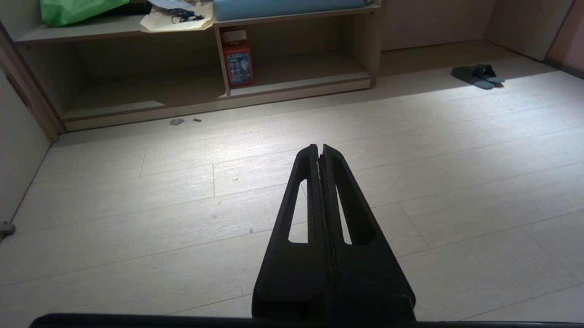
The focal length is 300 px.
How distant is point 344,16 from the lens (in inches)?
71.74

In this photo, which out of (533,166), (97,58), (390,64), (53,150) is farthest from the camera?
(390,64)

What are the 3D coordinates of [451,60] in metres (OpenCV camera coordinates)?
(1.040, -0.701, 1.965)

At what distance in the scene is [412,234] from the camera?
91.2 cm

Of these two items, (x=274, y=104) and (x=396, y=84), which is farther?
(x=396, y=84)

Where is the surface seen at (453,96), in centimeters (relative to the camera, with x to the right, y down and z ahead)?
(86.0, -37.6, 159.8)

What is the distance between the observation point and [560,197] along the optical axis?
1.014 m

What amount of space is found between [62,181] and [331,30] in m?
1.671

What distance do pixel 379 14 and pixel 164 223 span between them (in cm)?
134.8

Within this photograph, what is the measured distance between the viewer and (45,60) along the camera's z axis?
1.326m

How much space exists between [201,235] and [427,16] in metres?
2.081

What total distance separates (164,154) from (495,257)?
1240 mm

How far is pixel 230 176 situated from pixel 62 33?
0.940 metres

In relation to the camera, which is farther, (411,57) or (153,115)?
(411,57)

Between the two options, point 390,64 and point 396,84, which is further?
point 390,64

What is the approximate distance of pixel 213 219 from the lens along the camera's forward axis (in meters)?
0.979

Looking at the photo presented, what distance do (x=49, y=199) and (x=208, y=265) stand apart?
2.296ft

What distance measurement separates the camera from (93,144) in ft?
4.377

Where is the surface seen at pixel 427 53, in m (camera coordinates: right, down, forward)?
(0.932, -0.795, 2.077)

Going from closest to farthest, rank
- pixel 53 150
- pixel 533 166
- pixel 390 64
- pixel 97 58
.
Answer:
pixel 533 166
pixel 53 150
pixel 97 58
pixel 390 64

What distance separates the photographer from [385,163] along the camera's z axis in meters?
1.181

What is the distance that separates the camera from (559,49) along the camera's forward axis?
1.802m

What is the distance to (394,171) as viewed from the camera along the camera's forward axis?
1136 mm
